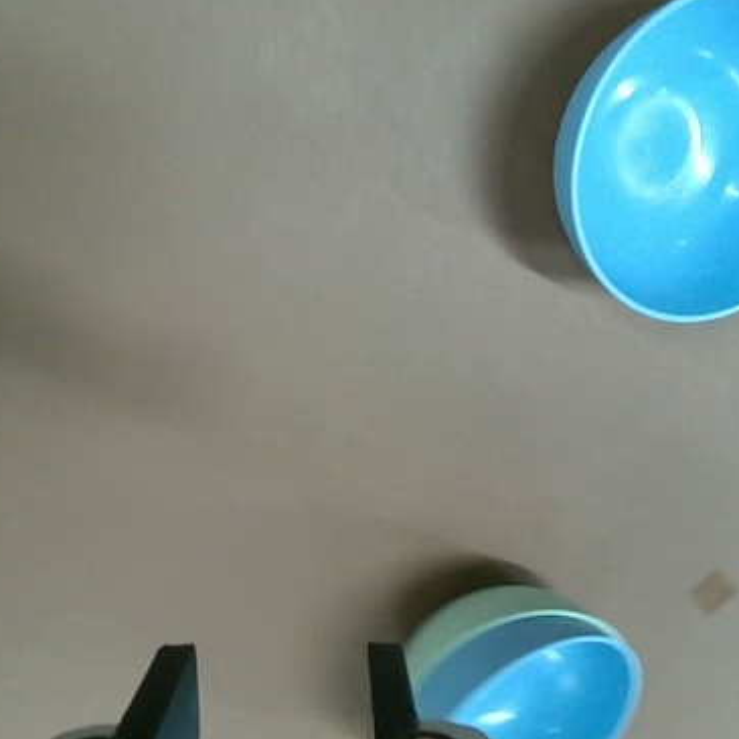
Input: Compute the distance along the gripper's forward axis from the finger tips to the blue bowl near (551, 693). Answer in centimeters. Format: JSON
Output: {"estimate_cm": 27.0}
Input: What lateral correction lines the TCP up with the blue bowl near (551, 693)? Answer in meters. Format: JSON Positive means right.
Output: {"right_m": 0.135}
